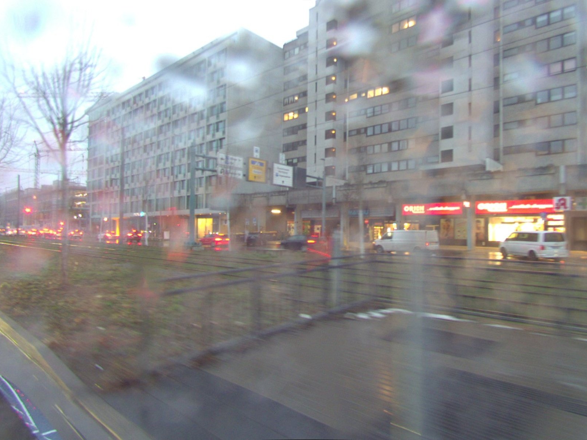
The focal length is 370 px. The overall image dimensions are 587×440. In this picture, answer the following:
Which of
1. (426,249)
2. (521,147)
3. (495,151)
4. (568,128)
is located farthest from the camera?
(495,151)

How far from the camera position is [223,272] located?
12.6 meters

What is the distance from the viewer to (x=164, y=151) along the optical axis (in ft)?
235

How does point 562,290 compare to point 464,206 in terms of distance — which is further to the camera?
point 464,206

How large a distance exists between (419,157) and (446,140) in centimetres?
517

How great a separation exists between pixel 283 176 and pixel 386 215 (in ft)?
42.7

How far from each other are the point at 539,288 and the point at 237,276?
8576 mm

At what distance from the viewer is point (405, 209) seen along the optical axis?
36959mm

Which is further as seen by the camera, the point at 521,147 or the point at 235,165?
the point at 521,147

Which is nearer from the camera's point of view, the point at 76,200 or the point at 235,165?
the point at 235,165

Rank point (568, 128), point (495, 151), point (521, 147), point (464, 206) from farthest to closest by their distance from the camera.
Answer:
point (495, 151), point (521, 147), point (568, 128), point (464, 206)

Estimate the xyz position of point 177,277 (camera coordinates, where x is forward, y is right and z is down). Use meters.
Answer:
(10.83, -3.38, 1.62)

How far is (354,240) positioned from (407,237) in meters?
19.3

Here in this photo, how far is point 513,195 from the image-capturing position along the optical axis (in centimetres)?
3367

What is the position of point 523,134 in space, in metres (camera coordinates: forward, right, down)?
(39.63, 25.66, -9.24)

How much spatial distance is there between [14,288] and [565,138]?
4593 cm

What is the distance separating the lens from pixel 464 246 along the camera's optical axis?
38.1 m

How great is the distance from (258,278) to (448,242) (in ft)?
110

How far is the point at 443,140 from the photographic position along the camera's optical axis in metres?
43.4

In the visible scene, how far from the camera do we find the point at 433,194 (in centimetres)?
3339

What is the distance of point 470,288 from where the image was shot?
30.3 ft

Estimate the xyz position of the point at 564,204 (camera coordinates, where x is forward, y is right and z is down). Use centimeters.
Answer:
(2620, 2004, -112)

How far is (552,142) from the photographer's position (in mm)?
38450
